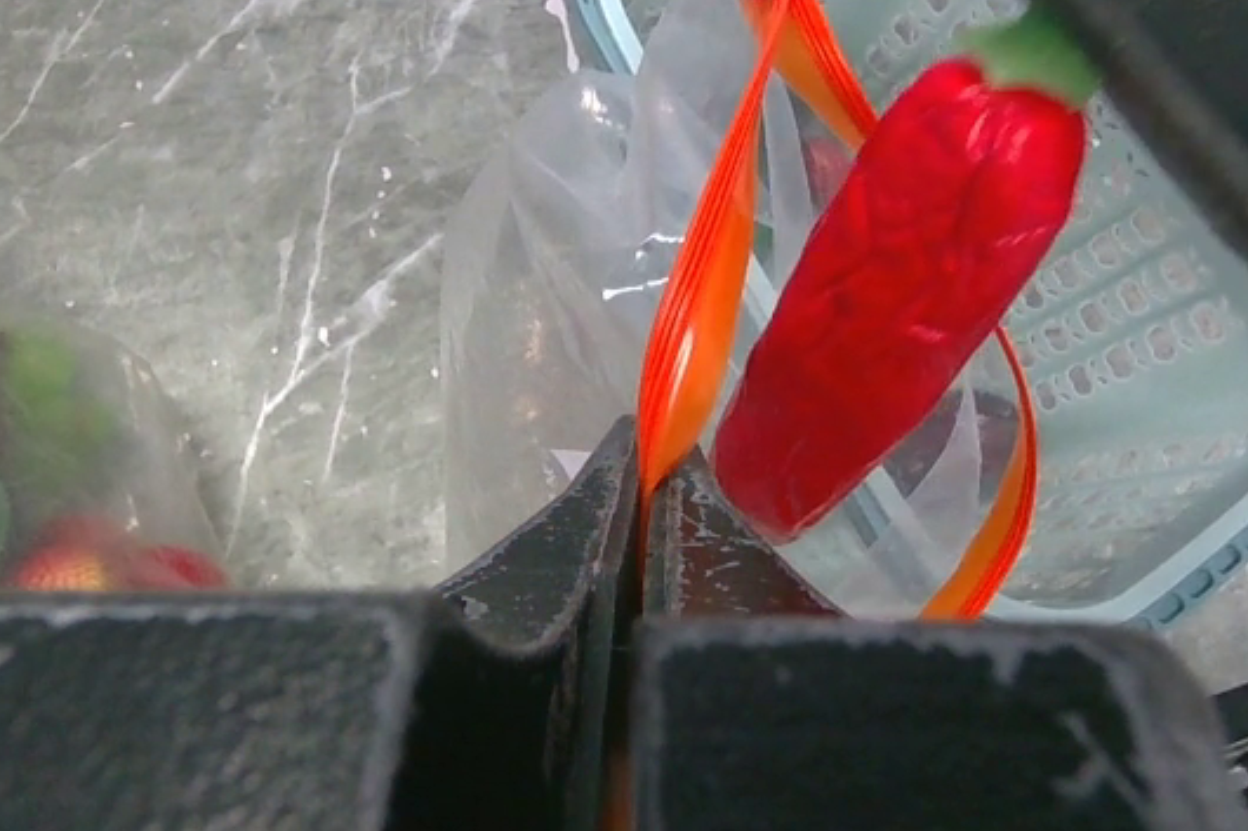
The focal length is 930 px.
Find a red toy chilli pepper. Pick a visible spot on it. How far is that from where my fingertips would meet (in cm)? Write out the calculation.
Where the fingertips would meet: pixel (702, 450), depth ≈ 14.9 cm
Red toy chilli pepper: pixel (900, 304), depth ≈ 12.5 cm
Ahead = object depth − fingertip depth = 12.5 − 14.9 = -2.4 cm
Right of the fingertips ≈ 2.7 cm
Down from the fingertips ≈ -2.3 cm
Straight-line distance = √(ahead² + right² + down²) = √((-2.4)² + 2.7² + (-2.3)²) = 4.3 cm
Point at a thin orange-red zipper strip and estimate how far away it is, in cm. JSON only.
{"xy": [709, 269], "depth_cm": 12.0}
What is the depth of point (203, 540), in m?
0.344
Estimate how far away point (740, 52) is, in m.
0.159
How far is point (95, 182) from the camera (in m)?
0.380
